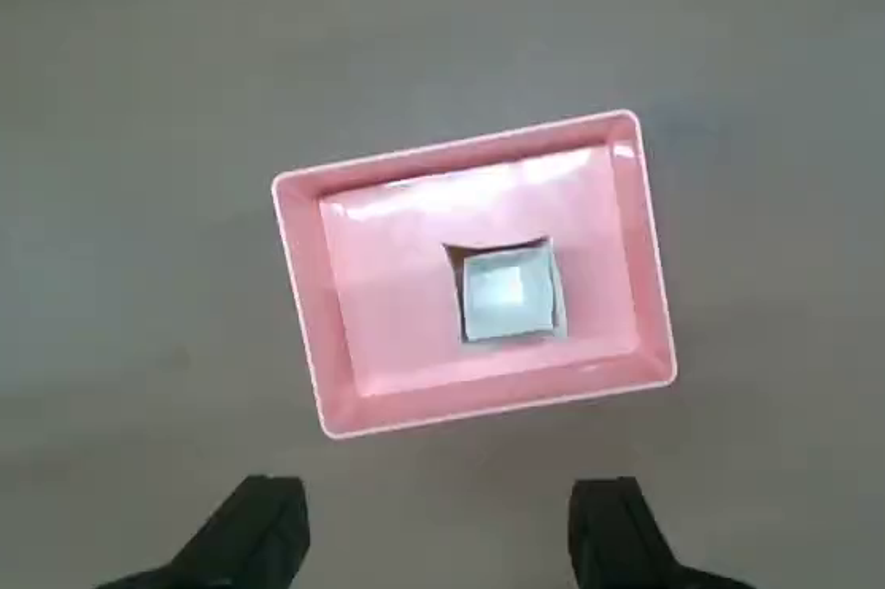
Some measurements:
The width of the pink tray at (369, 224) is 32 centimetres.
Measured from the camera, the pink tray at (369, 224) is 63 centimetres away.
